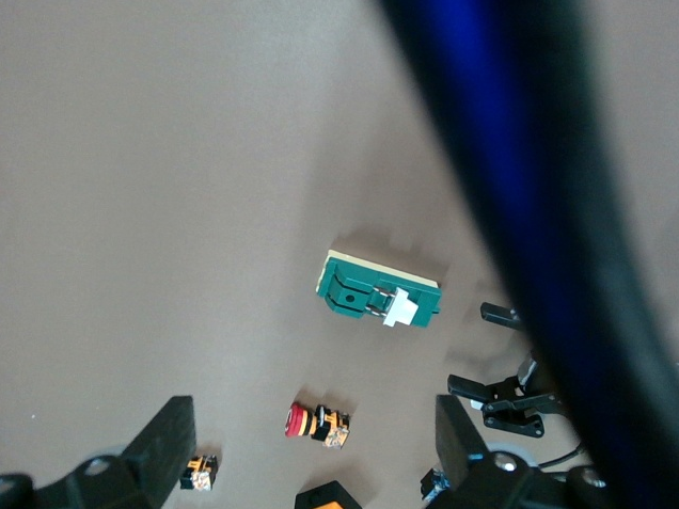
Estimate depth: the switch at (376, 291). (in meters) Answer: About 0.400 m.
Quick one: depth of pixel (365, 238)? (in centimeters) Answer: About 41.3 cm.
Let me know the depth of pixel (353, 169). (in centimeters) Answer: About 38.3 cm.
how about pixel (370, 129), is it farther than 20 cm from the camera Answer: Yes.
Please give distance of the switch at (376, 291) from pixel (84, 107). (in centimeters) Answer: About 31.3 cm.
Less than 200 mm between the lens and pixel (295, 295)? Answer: No.
